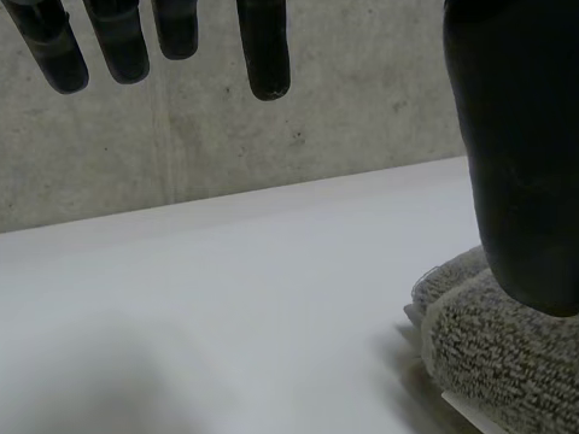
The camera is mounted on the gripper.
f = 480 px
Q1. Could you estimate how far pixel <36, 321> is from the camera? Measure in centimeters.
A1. 30.9

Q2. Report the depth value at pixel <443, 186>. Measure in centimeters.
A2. 66.3

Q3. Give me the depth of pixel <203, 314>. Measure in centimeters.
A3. 30.9

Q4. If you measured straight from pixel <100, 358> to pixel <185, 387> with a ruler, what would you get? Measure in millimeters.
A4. 61

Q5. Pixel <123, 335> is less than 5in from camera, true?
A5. Nope.

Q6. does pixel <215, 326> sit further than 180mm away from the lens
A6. Yep.

